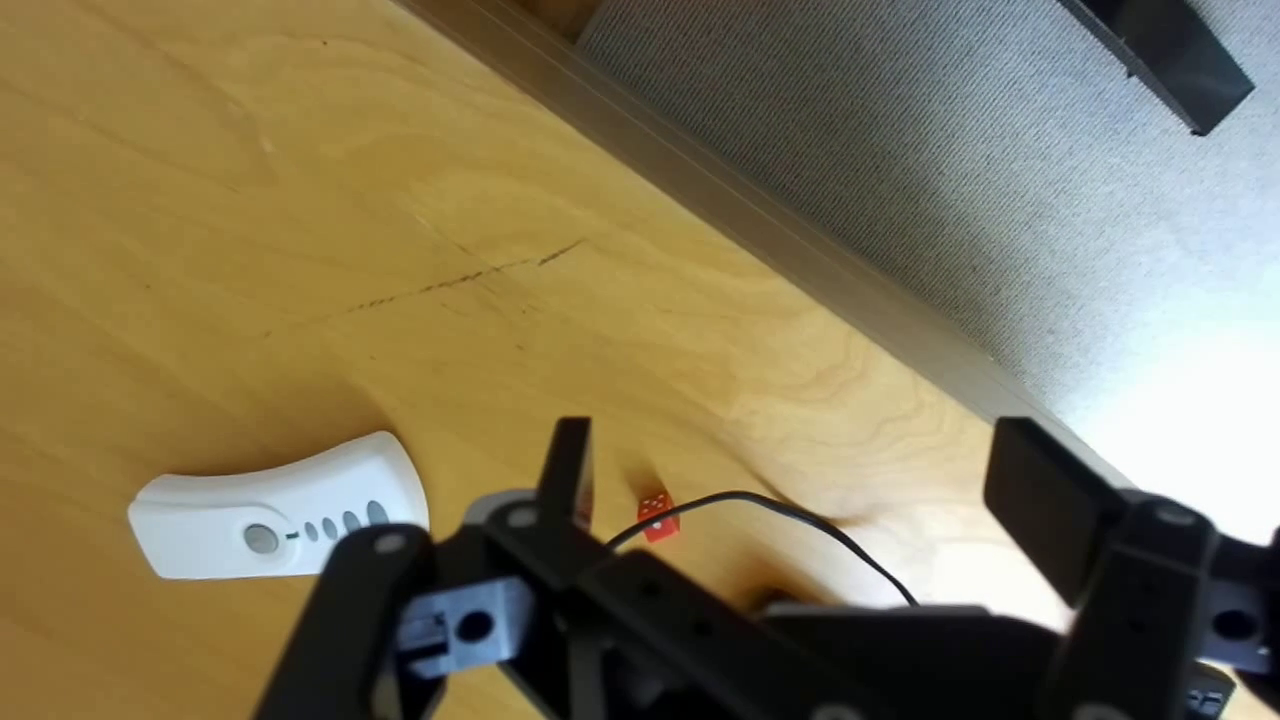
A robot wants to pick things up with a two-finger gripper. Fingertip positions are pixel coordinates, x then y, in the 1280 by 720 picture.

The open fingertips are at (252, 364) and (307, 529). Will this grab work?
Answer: No

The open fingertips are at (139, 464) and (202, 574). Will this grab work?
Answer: No

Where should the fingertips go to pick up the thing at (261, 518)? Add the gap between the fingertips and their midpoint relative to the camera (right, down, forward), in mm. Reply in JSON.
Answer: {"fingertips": [[265, 423], [333, 572]], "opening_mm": 81, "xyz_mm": [-159, 64, 341]}

